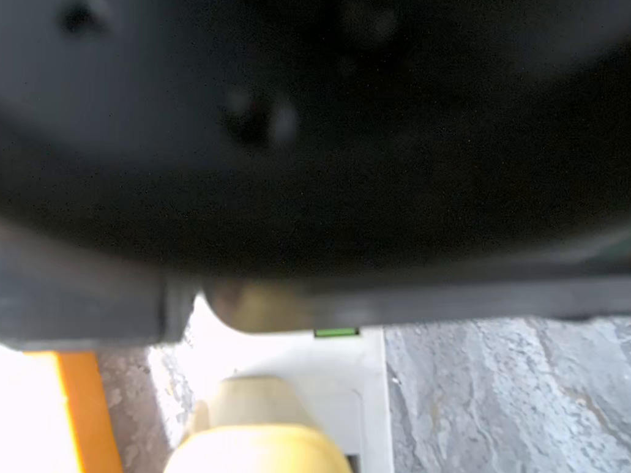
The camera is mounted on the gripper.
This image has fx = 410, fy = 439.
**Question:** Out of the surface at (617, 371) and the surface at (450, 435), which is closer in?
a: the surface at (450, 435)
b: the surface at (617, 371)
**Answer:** a

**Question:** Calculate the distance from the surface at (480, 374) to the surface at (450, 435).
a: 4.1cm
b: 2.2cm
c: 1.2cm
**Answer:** b

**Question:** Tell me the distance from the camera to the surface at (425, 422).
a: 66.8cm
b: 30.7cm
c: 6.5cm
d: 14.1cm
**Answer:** d

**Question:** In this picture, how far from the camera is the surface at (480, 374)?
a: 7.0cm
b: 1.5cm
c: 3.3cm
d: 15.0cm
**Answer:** d

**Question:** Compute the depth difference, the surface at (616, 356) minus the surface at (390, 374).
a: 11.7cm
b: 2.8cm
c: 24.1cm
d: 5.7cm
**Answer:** b

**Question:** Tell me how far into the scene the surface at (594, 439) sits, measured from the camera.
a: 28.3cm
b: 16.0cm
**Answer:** b

